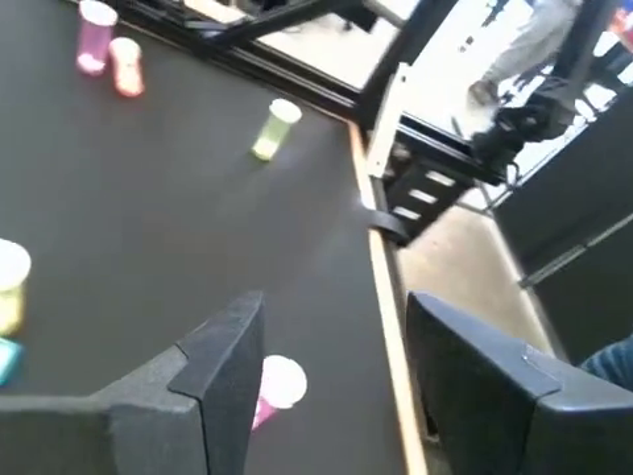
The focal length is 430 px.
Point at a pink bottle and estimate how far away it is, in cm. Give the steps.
Position in the image: (92, 45)
Opposite edges: (79, 36), (110, 38)
Apparent span = √((110 - 79)² + (38 - 36)²) = 31 px
True span ≈ 2.8 cm
Distance from the camera = focal length · true span / apparent span = 430 · 2.8 / 31 = 38.8 cm
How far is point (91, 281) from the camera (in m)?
0.29
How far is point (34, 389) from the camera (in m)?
0.23
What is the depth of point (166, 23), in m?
0.51
